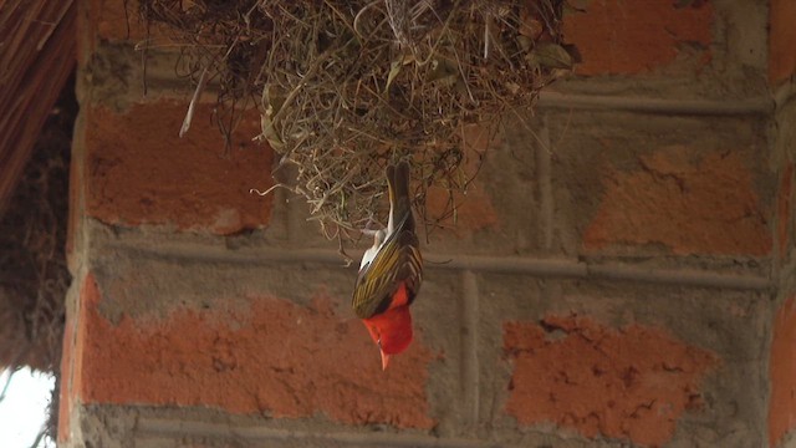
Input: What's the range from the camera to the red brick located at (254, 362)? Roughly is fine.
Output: 1.6 m
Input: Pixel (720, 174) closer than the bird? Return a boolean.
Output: False
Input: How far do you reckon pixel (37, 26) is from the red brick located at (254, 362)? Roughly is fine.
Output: 0.3 m
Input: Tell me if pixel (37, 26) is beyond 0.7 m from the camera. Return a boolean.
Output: True
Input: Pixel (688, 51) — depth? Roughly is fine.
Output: 1.7 m
